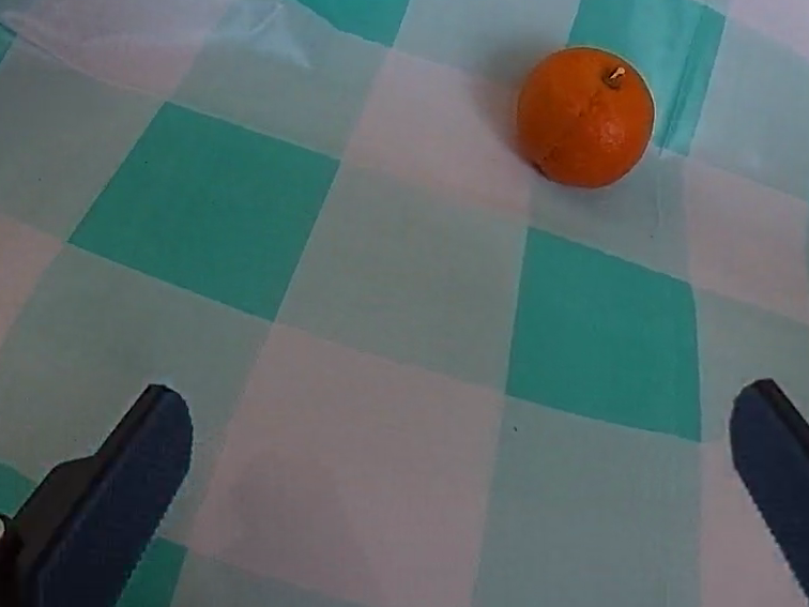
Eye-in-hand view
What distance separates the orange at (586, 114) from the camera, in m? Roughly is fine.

Around 0.19 m.

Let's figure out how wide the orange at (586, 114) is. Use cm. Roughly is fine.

About 4 cm across.

